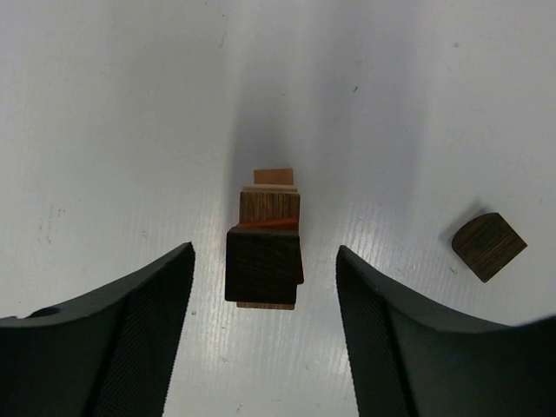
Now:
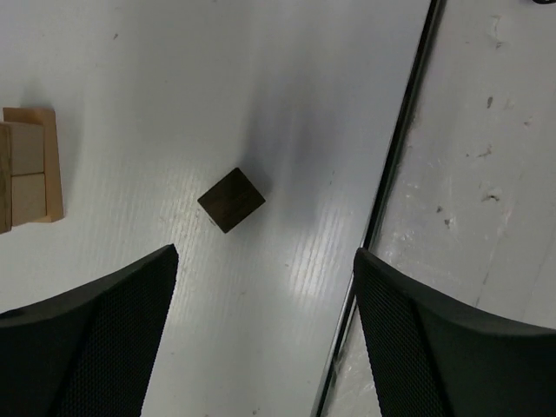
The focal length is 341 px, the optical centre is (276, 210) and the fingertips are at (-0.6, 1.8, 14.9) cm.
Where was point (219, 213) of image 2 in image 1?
[479, 261]
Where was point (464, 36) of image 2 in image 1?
out of view
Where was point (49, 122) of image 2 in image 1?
[294, 181]
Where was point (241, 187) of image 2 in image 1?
[503, 232]
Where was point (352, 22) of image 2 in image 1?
out of view
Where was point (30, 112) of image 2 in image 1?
[283, 172]
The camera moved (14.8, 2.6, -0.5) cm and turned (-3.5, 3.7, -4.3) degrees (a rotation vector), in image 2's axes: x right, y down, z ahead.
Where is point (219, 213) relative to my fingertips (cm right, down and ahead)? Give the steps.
Match in image 1: (479, 261)
Lens distortion: small
Corrected for the turn = (479, 261) rotated by (3.5, -3.7, 4.3) degrees = (445, 252)
Parallax in x = 445 - 219 = 226 px
Pixels from centre = 445 - 276 = 169 px
Depth = (focal length × move right - pixels from centre × move ahead) / parallax = (341 × 14.8 - 169 × (-0.5)) / 226 = (5046.8 - (-84.5)) / 226 = 5131.3 / 226 = 22.7 cm
Right of the camera = (x - centre x) × depth / focal length = (219 - 276) × 22.7 / 341 = -3.8 cm
Down from the camera = (y - centre y) × depth / focal length = (213 - 210) × 22.7 / 341 = 0.2 cm
Offset = (right, down, depth) - fingertips = (-3.8, 0.2, 22.7) - (-0.6, 1.8, 14.9) = (-3.2, -1.6, 7.8) cm
Between the fingers? no
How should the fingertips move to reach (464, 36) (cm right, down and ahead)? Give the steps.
Match in image 1: out of view, so can't triangulate
Depth ≈ 22.0 cm
Right of the camera ≈ 12.3 cm
Down from the camera ≈ -11.4 cm
Offset = (right, down, depth) - fingertips = (12.3, -11.4, 22.0) - (-0.6, 1.8, 14.9) = (12.9, -13.2, 7.1) cm
Between the fingers? no
